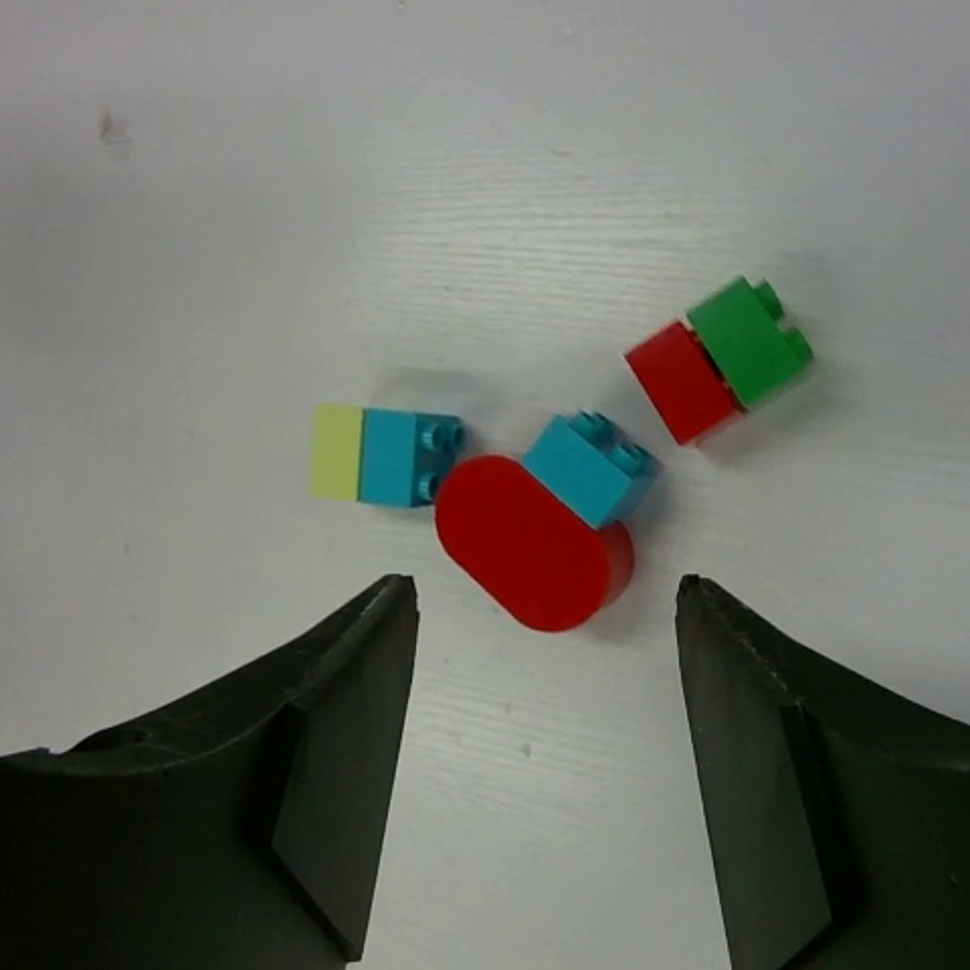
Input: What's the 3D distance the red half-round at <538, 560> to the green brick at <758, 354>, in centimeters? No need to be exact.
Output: ~9 centimeters
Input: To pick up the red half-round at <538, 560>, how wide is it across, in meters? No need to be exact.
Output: ~0.04 meters
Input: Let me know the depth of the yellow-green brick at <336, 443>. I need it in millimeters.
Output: ~265 millimeters
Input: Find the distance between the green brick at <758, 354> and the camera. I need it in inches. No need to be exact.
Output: ~9 inches
